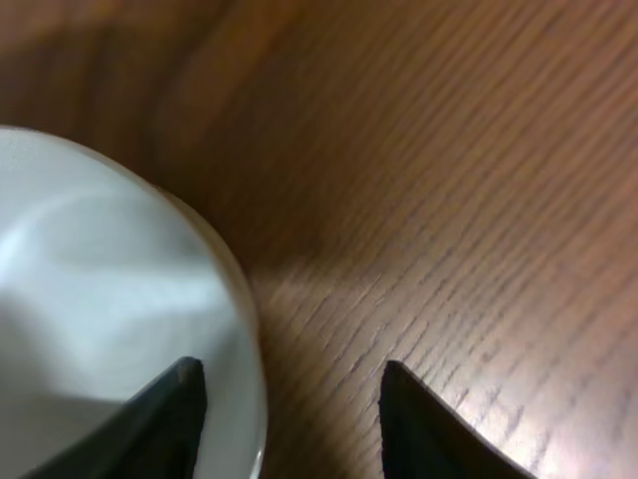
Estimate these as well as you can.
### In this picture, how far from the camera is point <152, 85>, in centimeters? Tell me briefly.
Along the camera's viewing axis, point <152, 85> is 12.6 centimeters out.

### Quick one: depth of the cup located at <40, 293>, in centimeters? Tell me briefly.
The cup located at <40, 293> is at a depth of 12.8 centimeters.

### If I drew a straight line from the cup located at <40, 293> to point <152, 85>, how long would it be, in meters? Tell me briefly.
The Euclidean distance from the cup located at <40, 293> to point <152, 85> measures 0.073 meters.

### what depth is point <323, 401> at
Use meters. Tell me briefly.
Seen from the camera, point <323, 401> lies at a depth of 0.137 meters.

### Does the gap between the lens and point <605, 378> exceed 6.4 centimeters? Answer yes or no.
yes

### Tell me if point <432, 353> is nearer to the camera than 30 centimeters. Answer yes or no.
yes

